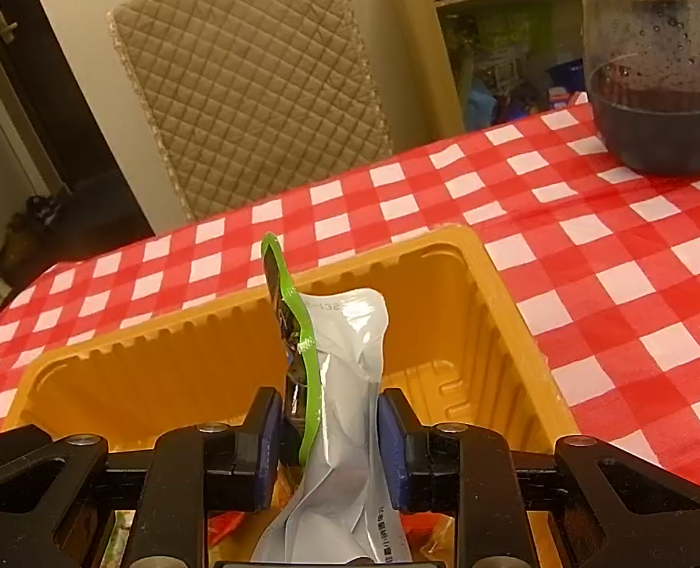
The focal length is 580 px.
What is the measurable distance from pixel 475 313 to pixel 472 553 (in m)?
0.212

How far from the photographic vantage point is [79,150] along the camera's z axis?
2.963 metres

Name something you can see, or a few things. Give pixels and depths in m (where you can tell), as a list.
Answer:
- tray [510,339]: 0.231 m
- green-edged silver snack pouch [340,386]: 0.135 m
- dark glass jar [664,58]

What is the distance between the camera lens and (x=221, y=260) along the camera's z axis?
478mm

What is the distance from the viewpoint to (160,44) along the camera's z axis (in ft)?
3.151

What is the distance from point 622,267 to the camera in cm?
33.2

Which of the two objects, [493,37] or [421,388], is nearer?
[421,388]

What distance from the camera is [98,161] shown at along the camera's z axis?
3.015 m

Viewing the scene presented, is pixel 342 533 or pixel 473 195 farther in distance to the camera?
pixel 473 195

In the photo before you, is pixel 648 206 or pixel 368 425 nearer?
pixel 368 425

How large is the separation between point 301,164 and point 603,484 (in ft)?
3.514

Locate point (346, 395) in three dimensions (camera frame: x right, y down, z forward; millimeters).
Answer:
(-1, 26, 134)

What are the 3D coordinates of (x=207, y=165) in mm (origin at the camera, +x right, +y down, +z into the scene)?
(-275, -228, 1088)

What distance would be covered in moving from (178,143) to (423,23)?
505 mm

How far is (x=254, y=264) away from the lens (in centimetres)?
45.8

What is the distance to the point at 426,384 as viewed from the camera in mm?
311

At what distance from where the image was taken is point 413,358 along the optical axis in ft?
1.048

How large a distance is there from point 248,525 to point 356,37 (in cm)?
93.1
